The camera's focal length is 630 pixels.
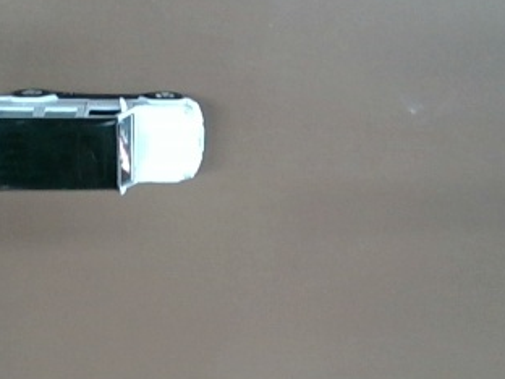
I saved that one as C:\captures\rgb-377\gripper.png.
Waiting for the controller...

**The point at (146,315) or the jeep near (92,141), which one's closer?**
The jeep near (92,141) is the nearer one.

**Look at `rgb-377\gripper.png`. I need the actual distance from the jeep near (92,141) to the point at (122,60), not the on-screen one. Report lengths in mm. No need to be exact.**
Roughly 63 mm in a straight line.

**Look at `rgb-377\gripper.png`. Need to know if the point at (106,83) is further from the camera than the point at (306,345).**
no

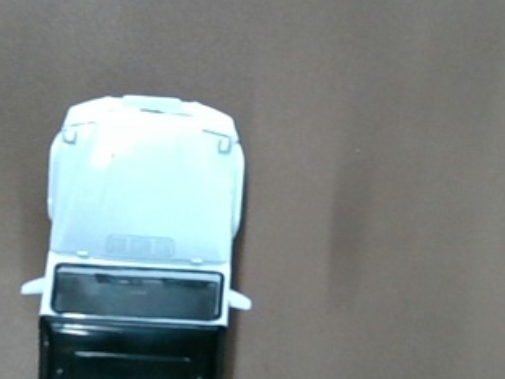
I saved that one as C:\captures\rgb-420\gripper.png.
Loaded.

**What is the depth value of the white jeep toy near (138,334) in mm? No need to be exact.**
Maybe 141 mm.

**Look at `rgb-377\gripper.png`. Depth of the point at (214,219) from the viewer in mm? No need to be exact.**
Close to 422 mm.

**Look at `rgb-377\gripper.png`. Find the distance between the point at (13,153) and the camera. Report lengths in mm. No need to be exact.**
Maybe 336 mm.

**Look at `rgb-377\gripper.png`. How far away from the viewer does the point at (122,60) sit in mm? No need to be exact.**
Roughly 376 mm.

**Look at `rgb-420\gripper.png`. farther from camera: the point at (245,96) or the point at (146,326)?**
The point at (245,96) is the farther one.

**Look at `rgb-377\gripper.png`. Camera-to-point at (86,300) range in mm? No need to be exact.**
Roughly 427 mm.

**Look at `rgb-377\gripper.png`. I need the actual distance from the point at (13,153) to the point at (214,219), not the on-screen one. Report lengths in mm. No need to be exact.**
Best guess: 142 mm.

